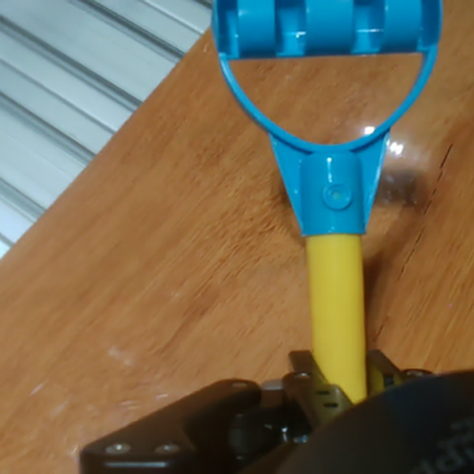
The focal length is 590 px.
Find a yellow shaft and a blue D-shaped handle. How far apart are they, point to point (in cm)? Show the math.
Yellow shaft: pixel (333, 250), depth: about 17.1 cm
Blue D-shaped handle: pixel (336, 163), depth: about 17.2 cm
Gap in the image plane: about 2.5 cm
Depth gap = 17.2 - 17.1 = 0.1 cm
Total distance = sqrt(gap in the image plane^2 + depth gap^2) = sqrt(2.5^2 + 0.1^2) = 2.5 cm
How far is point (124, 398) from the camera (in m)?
0.301
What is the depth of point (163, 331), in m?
0.314
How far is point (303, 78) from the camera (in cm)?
37.2
